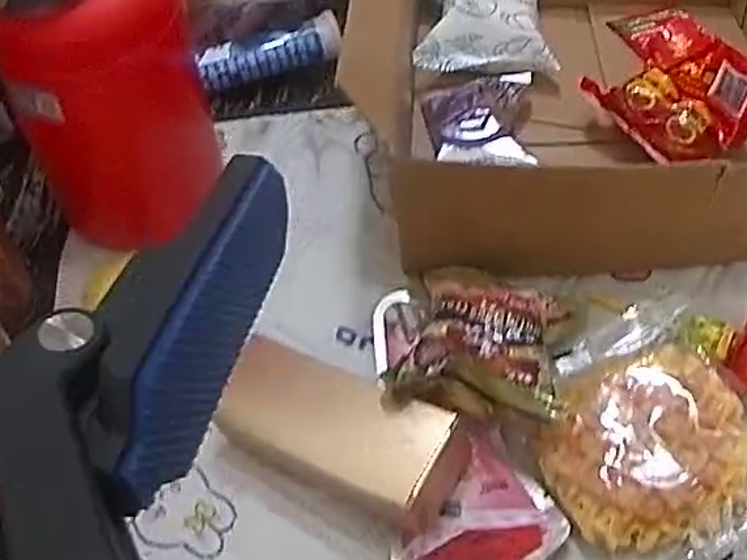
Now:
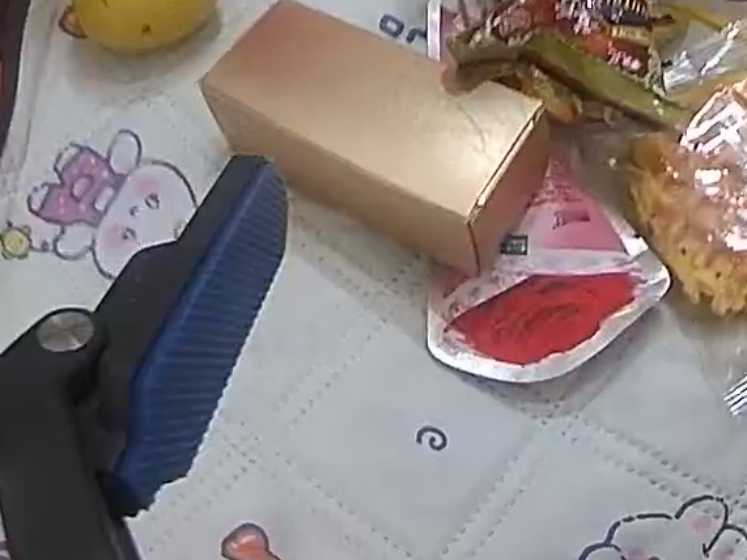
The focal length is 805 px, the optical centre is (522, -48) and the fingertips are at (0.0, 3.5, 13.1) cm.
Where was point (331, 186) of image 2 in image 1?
[307, 475]
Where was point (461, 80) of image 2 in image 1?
[394, 402]
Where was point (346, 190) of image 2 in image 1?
[318, 479]
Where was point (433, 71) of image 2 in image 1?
[373, 394]
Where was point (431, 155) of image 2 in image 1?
[377, 456]
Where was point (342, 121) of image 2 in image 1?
[308, 435]
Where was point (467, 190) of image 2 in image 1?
[405, 483]
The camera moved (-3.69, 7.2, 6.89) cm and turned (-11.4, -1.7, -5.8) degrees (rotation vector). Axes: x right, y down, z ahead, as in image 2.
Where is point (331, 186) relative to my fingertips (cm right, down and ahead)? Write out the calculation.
In image 1: (307, 475)
Lens distortion: too large to triangulate
Estimated depth ≈ 22.7 cm
Right of the camera ≈ -5.7 cm
Down from the camera ≈ 6.9 cm
From the fingertips = (right, down, depth) − fingertips = (-5.7, 6.9, 22.7) − (0.0, 3.5, 13.1) = (-5.7, 3.4, 9.6) cm
Is that point where the fingertips would close? no
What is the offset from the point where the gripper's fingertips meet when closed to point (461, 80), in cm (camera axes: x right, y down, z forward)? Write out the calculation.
In image 1: (394, 402)
Lens distortion: too large to triangulate
Estimated depth ≈ 23.1 cm
Right of the camera = (x − centre x) × depth / focal length = (461 − 522) × 23.1 / 805 = -1.8 cm
Down from the camera = (y − centre y) × depth / focal length = (80 − (-48)) × 23.1 / 805 = 3.7 cm
From the fingertips = (right, down, depth) − fingertips = (-1.8, 3.7, 23.1) − (0.0, 3.5, 13.1) = (-1.8, 0.2, 10.0) cm
Is that point where the fingertips would close? no
